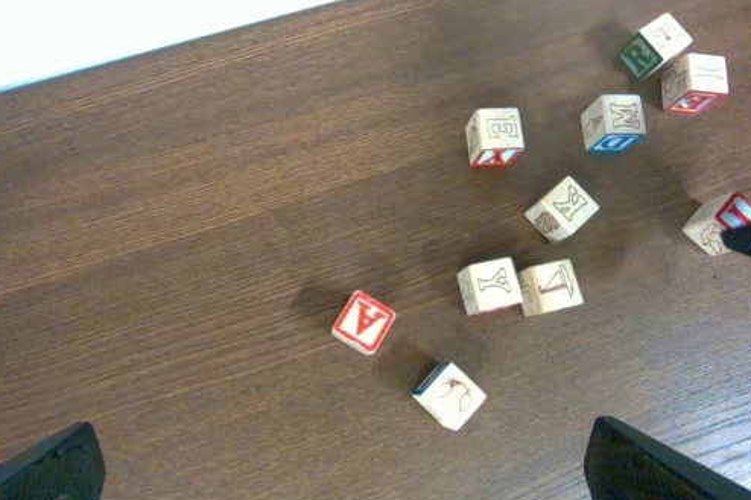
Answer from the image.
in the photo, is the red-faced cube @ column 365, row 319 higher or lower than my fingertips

In the photo, the red-faced cube @ column 365, row 319 appears higher than the fingertips.

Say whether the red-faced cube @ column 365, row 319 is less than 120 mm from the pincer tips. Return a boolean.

False

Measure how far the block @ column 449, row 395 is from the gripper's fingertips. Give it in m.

I estimate 0.22 m.

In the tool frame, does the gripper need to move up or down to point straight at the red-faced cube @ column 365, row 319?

Move the gripper down.

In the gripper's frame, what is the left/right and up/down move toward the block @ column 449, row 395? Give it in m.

The gripper should go 0.06 m right and 0.13 m down.

